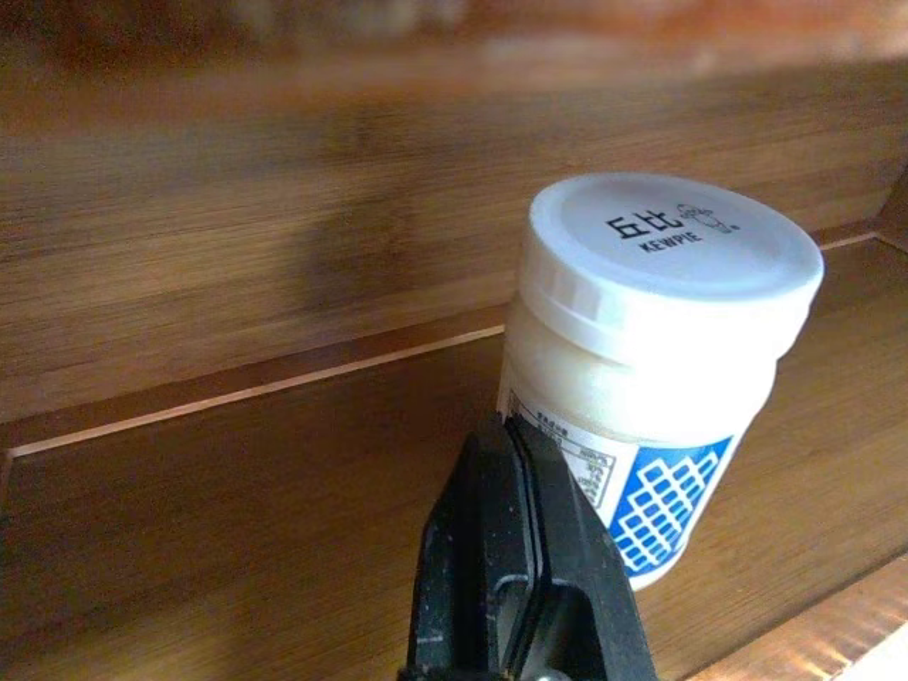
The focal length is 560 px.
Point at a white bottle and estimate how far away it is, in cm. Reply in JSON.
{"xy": [663, 298], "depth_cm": 8.5}
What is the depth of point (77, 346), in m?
0.178
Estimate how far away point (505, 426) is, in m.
0.094
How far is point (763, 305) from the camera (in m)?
0.086
